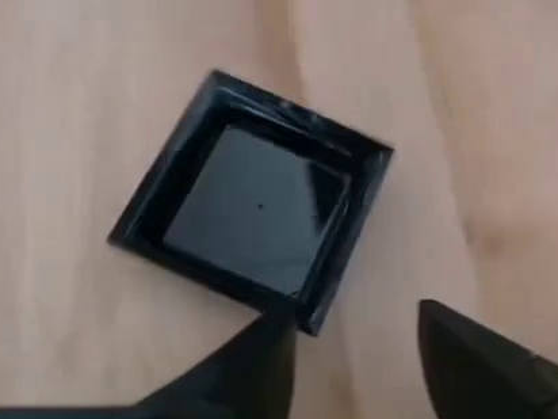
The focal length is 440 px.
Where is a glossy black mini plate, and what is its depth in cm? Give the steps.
Position in the image: (249, 208)
Endpoints: (160, 153), (354, 242)
Apparent span = √((354 - 160)² + (242 - 153)²) = 213 px
Physical span ≈ 6.2 cm
Depth = focal length × physical span / apparent span = 440 × 6.2 / 213 = 12.8 cm
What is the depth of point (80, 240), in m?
0.134
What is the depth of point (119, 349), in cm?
12.8
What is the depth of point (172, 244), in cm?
12.7
